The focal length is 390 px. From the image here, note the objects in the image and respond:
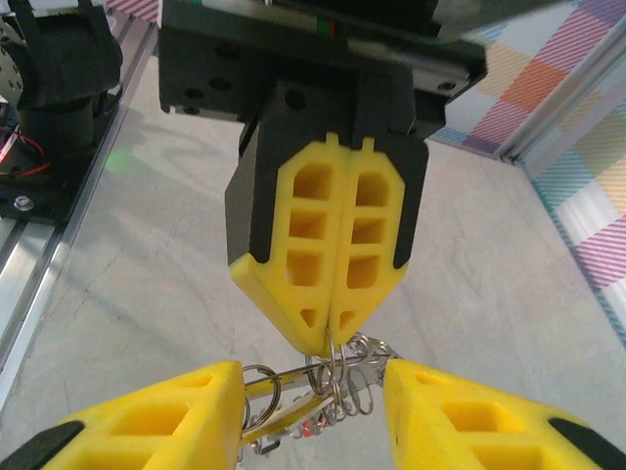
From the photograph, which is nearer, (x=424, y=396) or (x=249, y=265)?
(x=424, y=396)

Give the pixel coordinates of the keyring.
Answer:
(337,377)

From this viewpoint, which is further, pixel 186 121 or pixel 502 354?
pixel 186 121

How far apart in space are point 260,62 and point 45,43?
0.275 metres

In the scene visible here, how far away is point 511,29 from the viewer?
25.02 inches

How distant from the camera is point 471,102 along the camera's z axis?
0.744m

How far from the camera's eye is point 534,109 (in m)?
0.763

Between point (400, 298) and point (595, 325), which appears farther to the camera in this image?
point (595, 325)

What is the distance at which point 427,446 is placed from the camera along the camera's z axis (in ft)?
0.201

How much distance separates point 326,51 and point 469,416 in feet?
0.298

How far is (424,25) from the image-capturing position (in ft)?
0.305

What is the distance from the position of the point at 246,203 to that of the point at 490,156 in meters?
0.795

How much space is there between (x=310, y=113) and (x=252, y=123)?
0.031 metres

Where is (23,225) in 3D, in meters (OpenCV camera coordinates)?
(-0.251, -0.009, 0.336)

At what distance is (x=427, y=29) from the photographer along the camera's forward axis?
9.5 centimetres

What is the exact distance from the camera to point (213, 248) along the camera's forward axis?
392 millimetres

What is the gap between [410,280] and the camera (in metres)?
0.465

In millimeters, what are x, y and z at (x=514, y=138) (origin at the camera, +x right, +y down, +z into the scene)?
(439, -209, 814)
